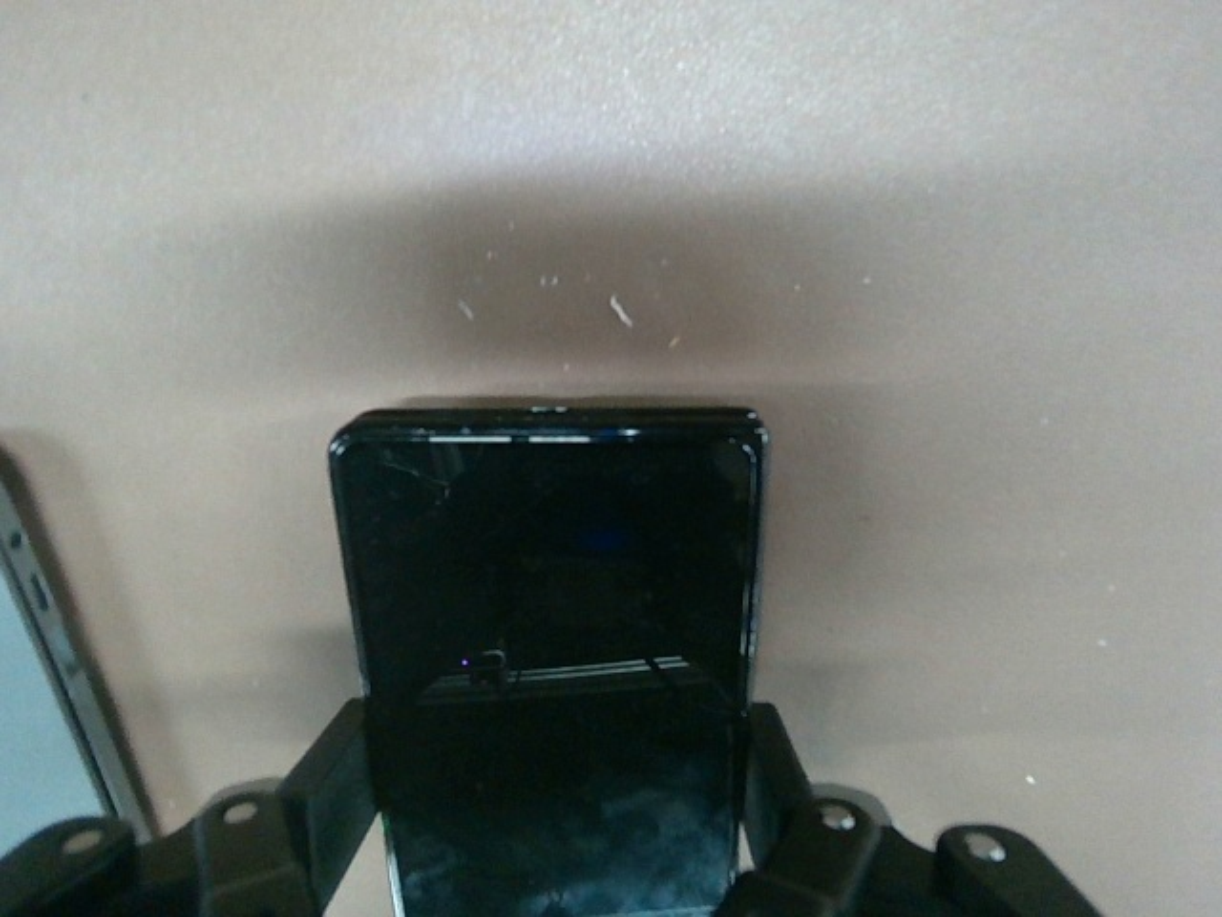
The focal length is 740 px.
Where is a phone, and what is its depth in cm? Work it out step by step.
Position in the image: (548, 562)
Endpoints: (361, 661), (751, 661)
Size in pixels = 751 − 361 = 390 px
Physical size ≈ 7.0 cm
Distance = focal length × physical size / size in pixels = 740 × 7.0 / 390 = 13.3 cm
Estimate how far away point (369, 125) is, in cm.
12.3
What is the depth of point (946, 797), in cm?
16.5
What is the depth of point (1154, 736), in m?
0.16
